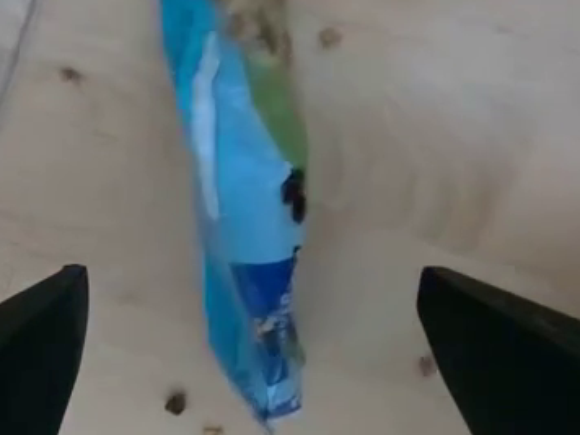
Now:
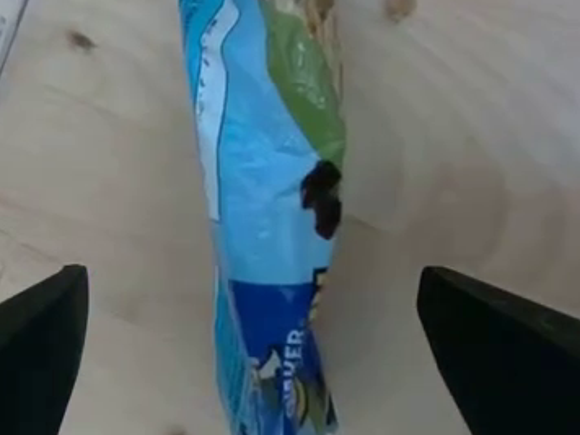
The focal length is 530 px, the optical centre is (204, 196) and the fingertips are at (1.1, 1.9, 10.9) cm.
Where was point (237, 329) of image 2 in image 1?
[237, 299]
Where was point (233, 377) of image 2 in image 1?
[229, 336]
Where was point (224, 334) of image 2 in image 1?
[216, 305]
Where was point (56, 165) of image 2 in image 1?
[56, 181]
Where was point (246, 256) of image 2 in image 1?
[243, 243]
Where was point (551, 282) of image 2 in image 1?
[449, 233]
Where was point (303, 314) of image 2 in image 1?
[288, 281]
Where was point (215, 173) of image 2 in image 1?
[213, 183]
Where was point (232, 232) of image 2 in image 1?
[231, 226]
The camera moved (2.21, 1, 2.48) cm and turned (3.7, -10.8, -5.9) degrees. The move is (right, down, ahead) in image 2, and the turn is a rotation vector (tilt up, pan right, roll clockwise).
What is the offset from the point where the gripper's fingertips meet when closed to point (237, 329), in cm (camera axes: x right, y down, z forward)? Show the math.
Match in image 1: (237, 299)
Lens distortion: small
With the camera's turn undone = (237, 299) rotated by (-3.7, 10.8, 5.9) degrees = (328, 347)
Shift in x = 328 − 237 = 91 px
Pixels from centre = 328 − 204 = 124 px
Depth = (focal length × move right − pixels from centre × move ahead) / shift = (530 × 2.21 − 124 × 2.48) / 91 = (1171.3 − 307.52) / 91 = 863.78 / 91 = 9.5 cm
Right of the camera = (x − centre x) × depth / focal length = (237 − 204) × 9.5 / 530 = 0.6 cm
Down from the camera = (y − centre y) × depth / focal length = (329 − 196) × 9.5 / 530 = 2.4 cm
From the fingertips = (right, down, depth) − fingertips = (0.6, 2.4, 9.5) − (1.1, 1.9, 10.9) = (-0.5, 0.5, -1.4) cm
Would closing now pinch that exact spot? yes
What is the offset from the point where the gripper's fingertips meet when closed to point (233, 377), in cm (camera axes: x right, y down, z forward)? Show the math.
Match in image 1: (229, 336)
Lens distortion: small
With the camera's turn undone = (229, 336) rotated by (-3.7, 10.8, 5.9) degrees = (315, 385)
Shift in x = 315 − 233 = 82 px
Pixels from centre = 315 − 204 = 111 px
Depth = (focal length × move right − pixels from centre × move ahead) / shift = (530 × 2.21 − 111 × 2.48) / 82 = (1171.3 − 275.28) / 82 = 896.02 / 82 = 10.9 cm
Right of the camera = (x − centre x) × depth / focal length = (233 − 204) × 10.9 / 530 = 0.6 cm
Down from the camera = (y − centre y) × depth / focal length = (377 − 196) × 10.9 / 530 = 3.7 cm
From the fingertips = (right, down, depth) − fingertips = (0.6, 3.7, 10.9) − (1.1, 1.9, 10.9) = (-0.5, 1.8, 0.0) cm
Would closing now pinch that exact spot? maybe
